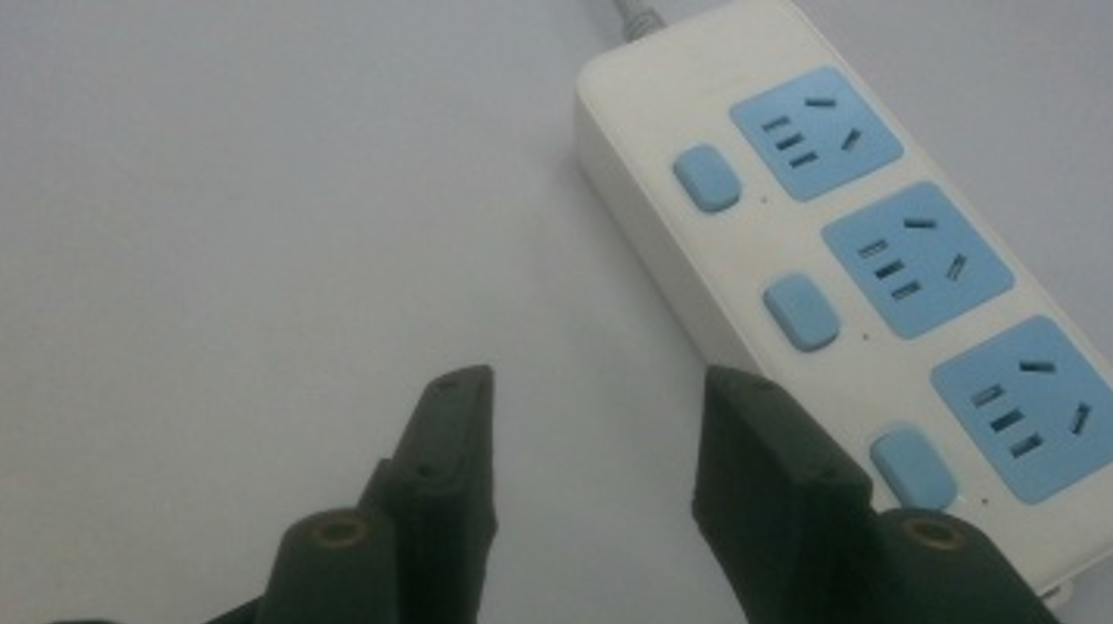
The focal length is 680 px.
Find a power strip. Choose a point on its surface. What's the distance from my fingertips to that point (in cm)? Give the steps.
Where the fingertips would meet: at (591, 413), depth ≈ 11.2 cm
Power strip: at (843, 285), depth ≈ 15.9 cm
Forward = object depth - fingertip depth = 15.9 - 11.2 = 4.7 cm
Right of the fingertips ≈ 6.3 cm
Down from the fingertips ≈ -2.7 cm
Distance = √(forward² + right² + down²) = √(4.7² + 6.3² + (-2.7)²) = 8.3 cm
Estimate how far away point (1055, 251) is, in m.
0.20
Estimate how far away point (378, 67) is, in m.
0.23
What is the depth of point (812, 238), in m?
0.16
